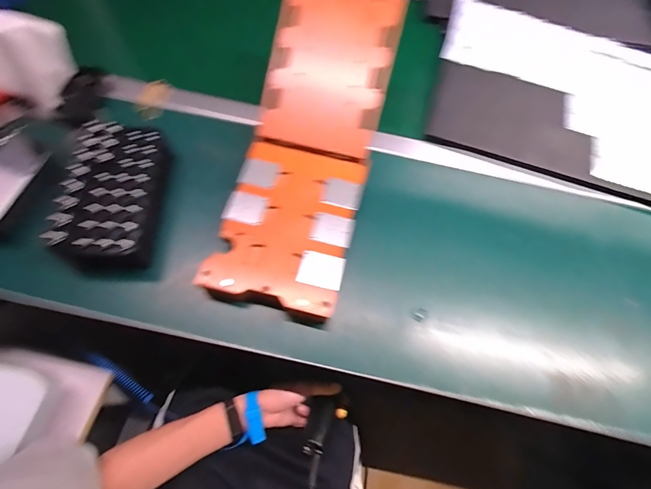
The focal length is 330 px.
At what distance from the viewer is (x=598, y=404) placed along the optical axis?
0.423m

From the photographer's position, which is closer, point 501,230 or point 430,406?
point 501,230

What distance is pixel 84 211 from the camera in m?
0.411

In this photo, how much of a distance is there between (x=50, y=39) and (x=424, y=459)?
115.0 cm

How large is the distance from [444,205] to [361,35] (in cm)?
28.2

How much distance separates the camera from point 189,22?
2.898 ft

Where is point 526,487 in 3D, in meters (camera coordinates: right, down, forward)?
(0.493, 0.596, 0.816)

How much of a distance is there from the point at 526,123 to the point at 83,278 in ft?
2.348

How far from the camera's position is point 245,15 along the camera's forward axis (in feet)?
3.156

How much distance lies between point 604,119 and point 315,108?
52.8cm

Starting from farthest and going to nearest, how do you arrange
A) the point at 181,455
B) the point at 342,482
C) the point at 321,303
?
1. the point at 342,482
2. the point at 181,455
3. the point at 321,303

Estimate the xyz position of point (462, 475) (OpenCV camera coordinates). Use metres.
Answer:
(0.350, 0.588, 0.850)

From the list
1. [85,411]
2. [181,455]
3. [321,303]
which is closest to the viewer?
[321,303]

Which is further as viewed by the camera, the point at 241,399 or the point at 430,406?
the point at 430,406

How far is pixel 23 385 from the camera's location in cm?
46.5

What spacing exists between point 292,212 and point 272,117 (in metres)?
0.154

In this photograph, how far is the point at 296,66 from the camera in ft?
1.583

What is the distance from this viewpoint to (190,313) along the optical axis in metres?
0.437

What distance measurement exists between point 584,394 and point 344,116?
0.493 metres

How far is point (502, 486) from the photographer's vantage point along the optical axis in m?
0.826

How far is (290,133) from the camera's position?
49.8 cm

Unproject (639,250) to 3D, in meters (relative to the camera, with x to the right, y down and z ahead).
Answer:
(0.486, 0.009, 0.516)

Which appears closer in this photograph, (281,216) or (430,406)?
(281,216)
